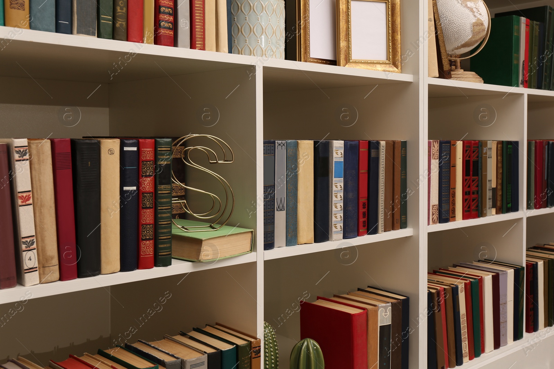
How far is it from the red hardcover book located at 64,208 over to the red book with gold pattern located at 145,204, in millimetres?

around 135 millimetres

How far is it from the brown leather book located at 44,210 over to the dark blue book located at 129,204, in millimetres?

around 138 millimetres

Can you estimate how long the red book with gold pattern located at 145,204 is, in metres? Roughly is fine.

around 0.21 metres

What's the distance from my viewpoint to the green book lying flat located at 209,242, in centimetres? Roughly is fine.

around 127 centimetres

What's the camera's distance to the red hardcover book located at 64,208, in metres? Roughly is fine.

around 1.14 metres

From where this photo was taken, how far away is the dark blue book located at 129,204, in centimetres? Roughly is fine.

around 121 centimetres

